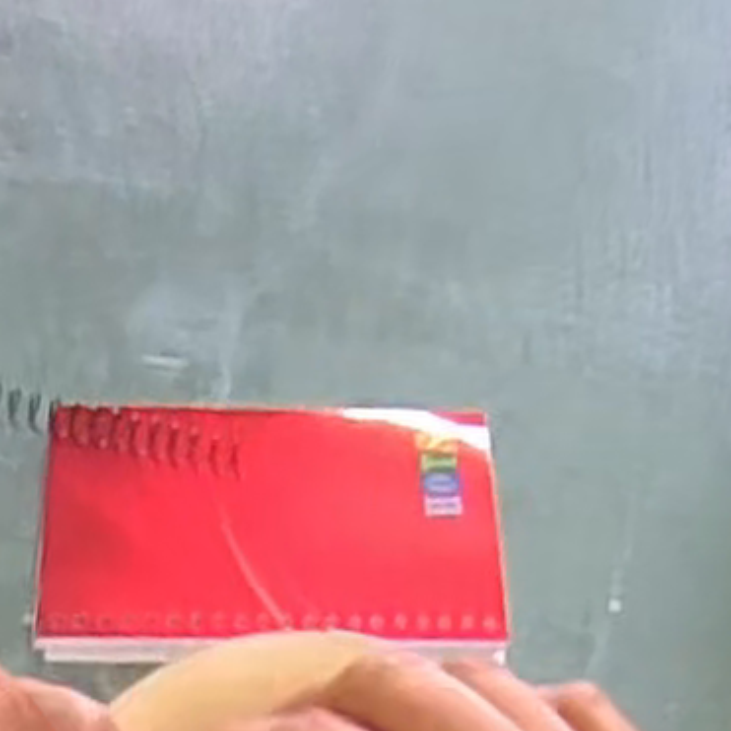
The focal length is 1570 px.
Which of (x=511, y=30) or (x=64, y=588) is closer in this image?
(x=64, y=588)

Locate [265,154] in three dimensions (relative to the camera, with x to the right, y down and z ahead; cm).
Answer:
(-3.6, -7.4, 56.4)

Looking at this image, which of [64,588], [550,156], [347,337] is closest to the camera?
[64,588]

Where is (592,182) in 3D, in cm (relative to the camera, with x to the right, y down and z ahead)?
(8.0, -6.4, 57.2)

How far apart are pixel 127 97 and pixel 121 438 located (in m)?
0.160

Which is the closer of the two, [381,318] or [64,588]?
[64,588]

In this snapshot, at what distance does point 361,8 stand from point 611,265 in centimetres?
15.3

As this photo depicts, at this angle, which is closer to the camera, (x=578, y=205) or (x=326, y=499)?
(x=326, y=499)

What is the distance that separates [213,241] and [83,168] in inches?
2.18

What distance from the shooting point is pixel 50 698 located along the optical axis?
0.242 meters

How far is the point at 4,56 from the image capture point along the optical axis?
1.889 feet

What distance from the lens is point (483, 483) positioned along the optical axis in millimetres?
472

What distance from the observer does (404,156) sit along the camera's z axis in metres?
0.572

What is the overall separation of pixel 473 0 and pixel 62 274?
21.5 centimetres

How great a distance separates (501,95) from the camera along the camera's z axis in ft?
1.963

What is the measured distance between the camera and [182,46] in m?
0.593

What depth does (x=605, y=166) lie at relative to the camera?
0.579 meters

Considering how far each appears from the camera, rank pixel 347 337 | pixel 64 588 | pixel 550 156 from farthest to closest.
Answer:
pixel 550 156, pixel 347 337, pixel 64 588

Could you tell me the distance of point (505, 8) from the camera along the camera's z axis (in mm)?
641

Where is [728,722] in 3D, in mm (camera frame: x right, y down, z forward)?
(102, 100, 439)

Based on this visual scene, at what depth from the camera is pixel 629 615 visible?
1.506 ft

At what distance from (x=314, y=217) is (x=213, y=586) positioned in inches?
6.21

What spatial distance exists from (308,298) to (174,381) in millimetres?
57
